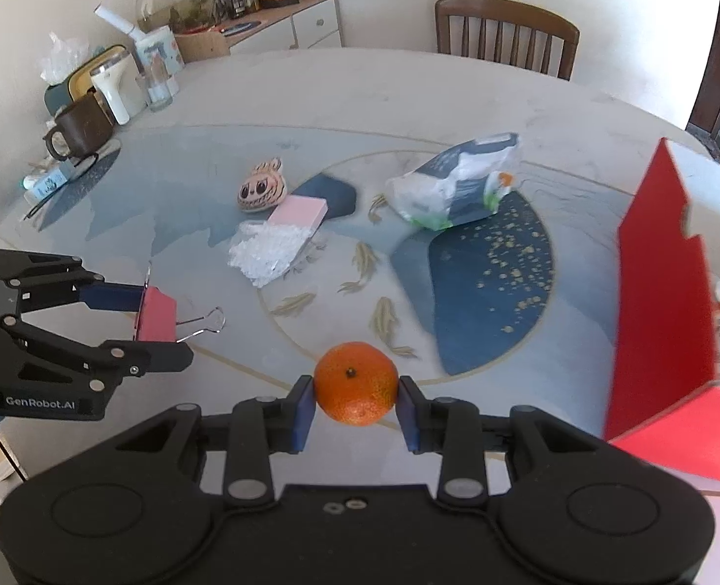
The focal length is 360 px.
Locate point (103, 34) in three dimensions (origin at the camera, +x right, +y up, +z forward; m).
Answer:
(-0.605, 0.617, 0.541)

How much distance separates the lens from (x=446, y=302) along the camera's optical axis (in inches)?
10.08

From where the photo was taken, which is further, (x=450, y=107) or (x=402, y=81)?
(x=402, y=81)

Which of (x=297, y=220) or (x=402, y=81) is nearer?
(x=297, y=220)

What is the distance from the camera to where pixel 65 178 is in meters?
0.45

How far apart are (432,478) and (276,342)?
5.46 inches

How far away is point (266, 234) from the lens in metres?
0.28

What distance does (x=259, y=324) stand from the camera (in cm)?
26.1

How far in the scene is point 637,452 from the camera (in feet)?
0.54

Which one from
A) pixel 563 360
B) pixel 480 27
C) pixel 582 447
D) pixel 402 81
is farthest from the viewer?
pixel 480 27

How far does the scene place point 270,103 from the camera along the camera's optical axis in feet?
1.56

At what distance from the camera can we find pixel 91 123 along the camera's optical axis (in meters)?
0.47

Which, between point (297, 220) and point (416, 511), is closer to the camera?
point (416, 511)

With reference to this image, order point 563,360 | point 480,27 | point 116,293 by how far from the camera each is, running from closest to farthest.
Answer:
point 116,293 → point 563,360 → point 480,27

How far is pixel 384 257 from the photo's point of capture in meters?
0.28

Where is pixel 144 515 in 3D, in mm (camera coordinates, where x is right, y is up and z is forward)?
(-33, -35, 42)

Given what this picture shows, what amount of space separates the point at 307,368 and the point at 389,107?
350mm

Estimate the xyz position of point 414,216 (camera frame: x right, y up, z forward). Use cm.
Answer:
(4.3, 6.0, 28.3)

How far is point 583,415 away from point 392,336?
0.464 ft

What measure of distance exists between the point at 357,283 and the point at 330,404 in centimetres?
14.9

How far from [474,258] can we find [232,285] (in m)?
0.19

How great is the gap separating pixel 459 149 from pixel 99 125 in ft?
2.06

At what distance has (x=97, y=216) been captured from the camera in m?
0.38
